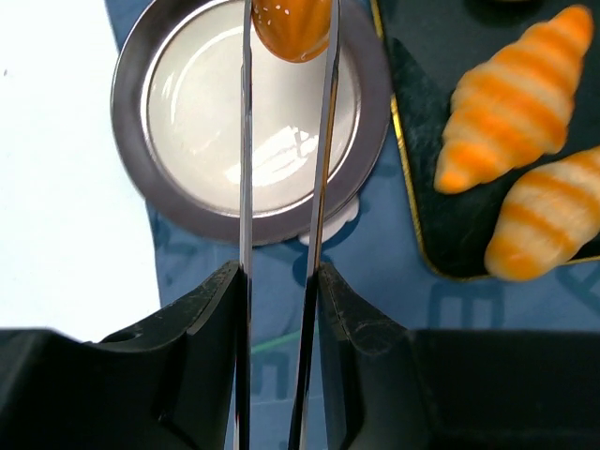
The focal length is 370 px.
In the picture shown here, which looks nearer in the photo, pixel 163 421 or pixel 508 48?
pixel 163 421

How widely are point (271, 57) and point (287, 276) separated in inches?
7.13

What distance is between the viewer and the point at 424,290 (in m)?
0.30

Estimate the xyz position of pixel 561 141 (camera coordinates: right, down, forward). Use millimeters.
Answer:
(183, -60, 249)

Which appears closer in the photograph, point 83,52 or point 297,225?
point 297,225

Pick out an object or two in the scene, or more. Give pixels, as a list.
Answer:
- bread (292, 26)

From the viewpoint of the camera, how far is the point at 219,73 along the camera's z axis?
30.6 centimetres

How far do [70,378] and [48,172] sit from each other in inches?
14.63

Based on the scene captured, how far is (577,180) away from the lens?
24.7 centimetres

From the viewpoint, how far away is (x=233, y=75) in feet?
1.00

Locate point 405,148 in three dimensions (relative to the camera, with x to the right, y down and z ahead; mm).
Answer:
(86, -61, 282)

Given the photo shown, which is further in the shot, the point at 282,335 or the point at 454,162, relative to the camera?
the point at 282,335

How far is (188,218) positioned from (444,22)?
0.26 m

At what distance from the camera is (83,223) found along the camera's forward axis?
1.121 feet

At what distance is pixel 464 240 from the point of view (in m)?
0.29

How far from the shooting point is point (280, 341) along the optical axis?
31.6cm

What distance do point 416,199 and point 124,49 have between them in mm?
263

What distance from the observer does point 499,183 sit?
0.29m
